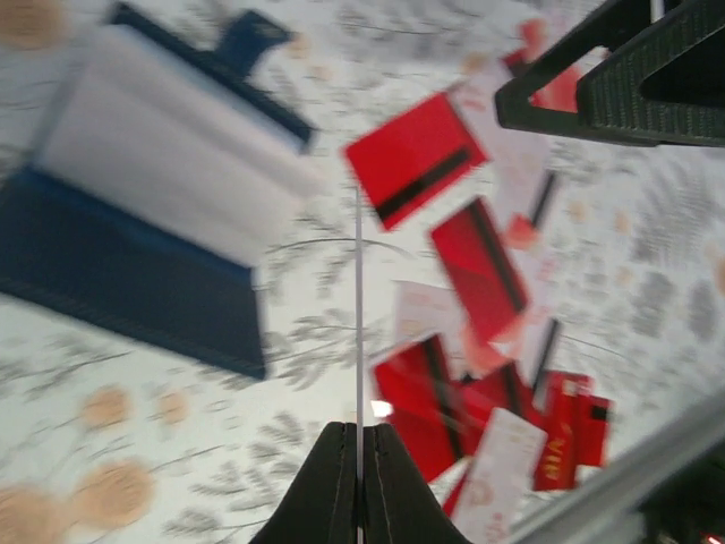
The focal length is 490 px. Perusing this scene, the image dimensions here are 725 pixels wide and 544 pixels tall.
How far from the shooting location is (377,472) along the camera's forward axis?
0.071 m

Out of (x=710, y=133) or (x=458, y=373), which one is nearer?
(x=710, y=133)

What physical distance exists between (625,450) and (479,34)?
34.8 cm

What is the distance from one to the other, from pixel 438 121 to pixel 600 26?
0.378 feet

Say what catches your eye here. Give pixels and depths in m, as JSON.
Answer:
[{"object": "white credit card", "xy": [425, 311], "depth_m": 0.296}, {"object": "card holder", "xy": [136, 221], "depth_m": 0.200}]

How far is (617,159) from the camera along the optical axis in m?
0.401

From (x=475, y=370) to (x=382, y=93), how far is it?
0.588 feet

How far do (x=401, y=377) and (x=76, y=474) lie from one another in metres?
0.167

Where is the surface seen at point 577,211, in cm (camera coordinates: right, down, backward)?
(16.2, -4.6, -37.3)

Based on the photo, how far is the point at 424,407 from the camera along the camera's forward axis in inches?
11.60

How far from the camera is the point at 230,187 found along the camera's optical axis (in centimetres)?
20.3

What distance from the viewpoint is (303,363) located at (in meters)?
0.253

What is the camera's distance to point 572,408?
1.212 ft

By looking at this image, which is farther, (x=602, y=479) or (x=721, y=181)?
(x=721, y=181)

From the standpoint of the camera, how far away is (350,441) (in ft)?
0.273

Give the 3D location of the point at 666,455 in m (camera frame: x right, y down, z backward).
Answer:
(0.272, 0.164, -0.441)

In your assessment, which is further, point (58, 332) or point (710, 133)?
point (58, 332)

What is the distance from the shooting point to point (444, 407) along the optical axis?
0.995ft
